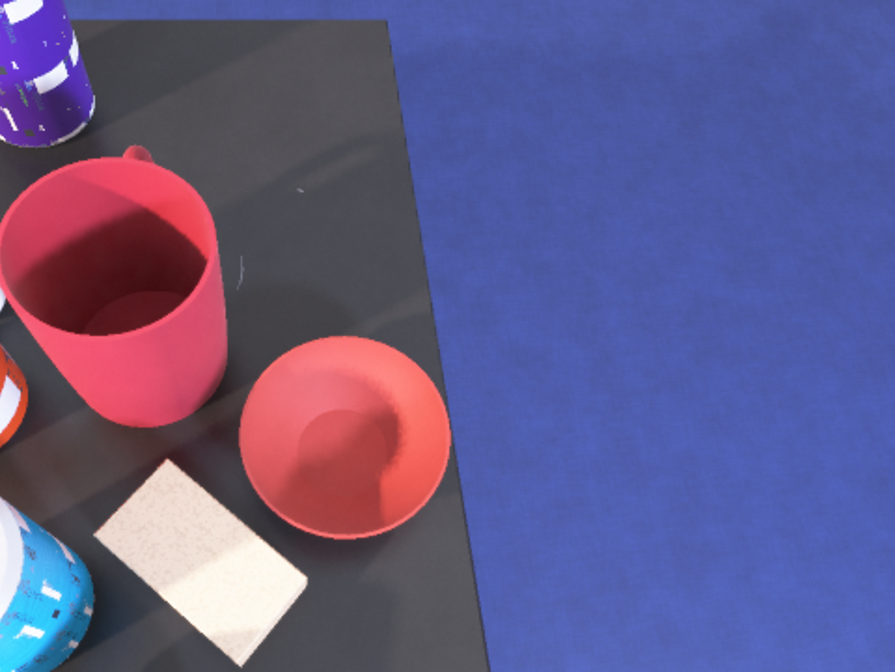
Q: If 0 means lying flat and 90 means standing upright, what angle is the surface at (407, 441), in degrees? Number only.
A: 46
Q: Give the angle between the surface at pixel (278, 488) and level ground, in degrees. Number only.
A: 52
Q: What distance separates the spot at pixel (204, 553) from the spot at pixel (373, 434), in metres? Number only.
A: 0.11
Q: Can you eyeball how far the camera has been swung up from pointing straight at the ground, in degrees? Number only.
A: 27
